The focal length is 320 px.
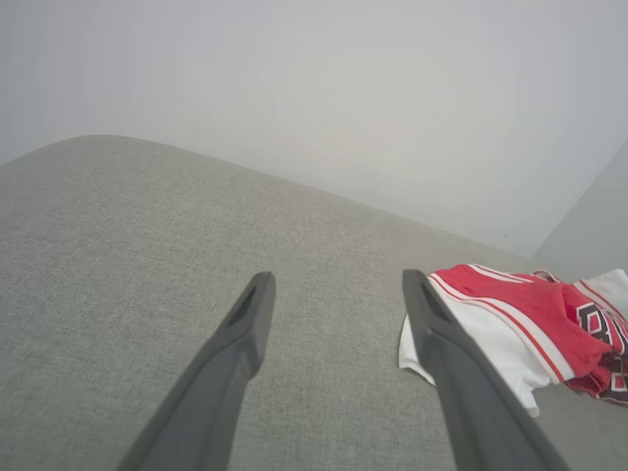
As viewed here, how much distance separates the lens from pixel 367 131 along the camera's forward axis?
61.1cm

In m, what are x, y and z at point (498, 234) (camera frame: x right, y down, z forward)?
(0.446, -0.002, 0.738)

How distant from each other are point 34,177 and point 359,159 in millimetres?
494

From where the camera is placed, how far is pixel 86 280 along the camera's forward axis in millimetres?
234

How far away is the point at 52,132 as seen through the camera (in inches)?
25.35

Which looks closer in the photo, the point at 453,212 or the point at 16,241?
the point at 16,241

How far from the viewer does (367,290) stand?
29.1 cm

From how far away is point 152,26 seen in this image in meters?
0.529

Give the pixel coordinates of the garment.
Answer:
(546,321)

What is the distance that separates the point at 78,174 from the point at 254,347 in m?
0.365

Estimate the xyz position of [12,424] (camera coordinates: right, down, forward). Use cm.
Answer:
(-15.0, 9.4, 16.3)

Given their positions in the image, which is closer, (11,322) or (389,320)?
(11,322)

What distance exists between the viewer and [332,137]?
24.42 inches

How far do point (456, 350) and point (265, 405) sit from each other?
161 mm

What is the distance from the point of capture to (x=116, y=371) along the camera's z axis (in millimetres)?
193

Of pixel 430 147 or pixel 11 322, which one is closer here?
pixel 11 322

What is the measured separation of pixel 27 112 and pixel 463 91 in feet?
2.696

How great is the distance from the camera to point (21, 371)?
0.182 m
